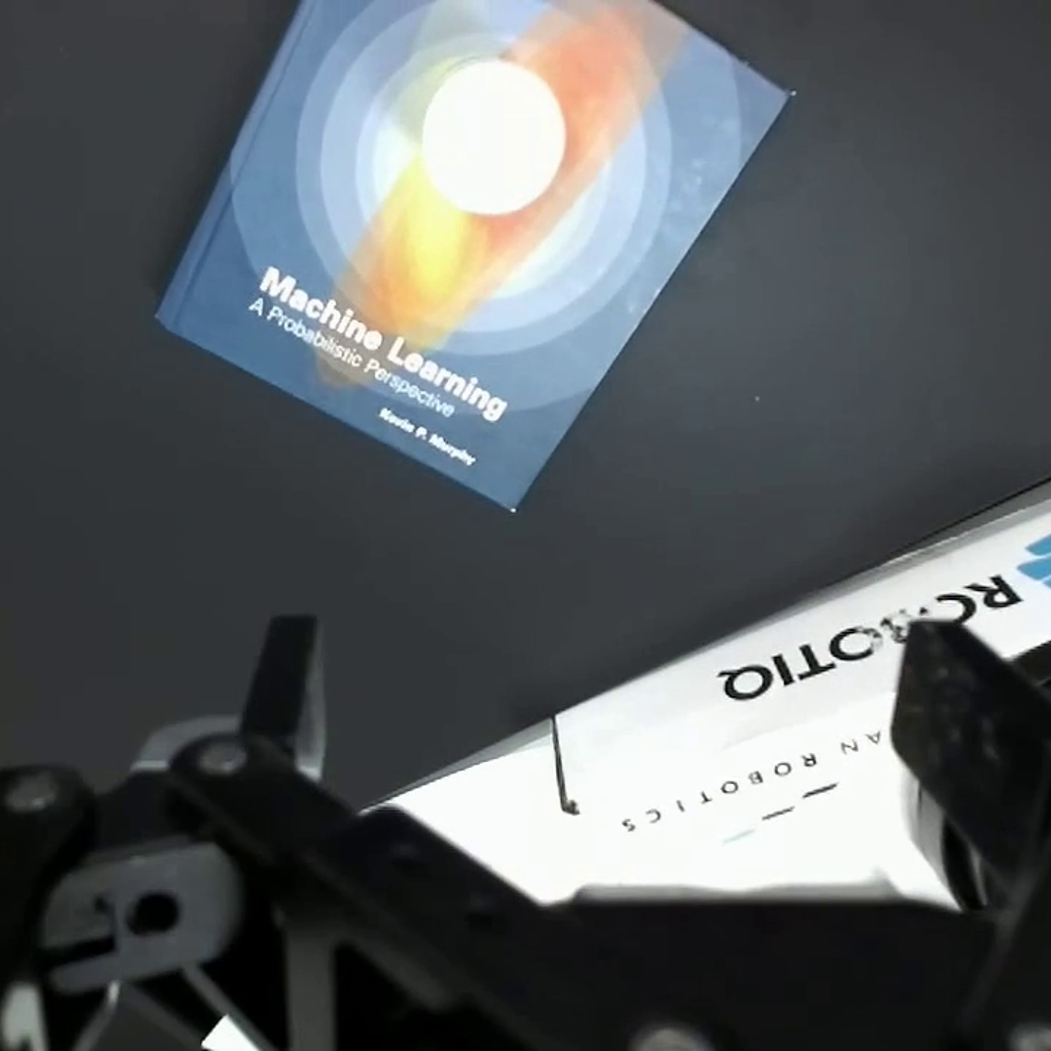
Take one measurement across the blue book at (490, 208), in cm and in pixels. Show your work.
Physical size ~ 20.6 cm
Opposite edges: (263, 88), (655, 295)
Size in the image = sqrt((655 - 263)**2 + (295 - 88)**2) = 443 px
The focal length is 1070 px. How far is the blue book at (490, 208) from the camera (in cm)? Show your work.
Depth = focal length * physical size / size in the image = 1070 * 20.6 / 443 = 49.8 cm
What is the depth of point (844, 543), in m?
0.626
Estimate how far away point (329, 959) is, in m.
0.094
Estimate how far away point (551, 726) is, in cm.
68.2
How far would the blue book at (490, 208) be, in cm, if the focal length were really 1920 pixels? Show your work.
Depth = focal length * physical size / size in the image = 1920 * 20.6 / 443 = 89.3 cm
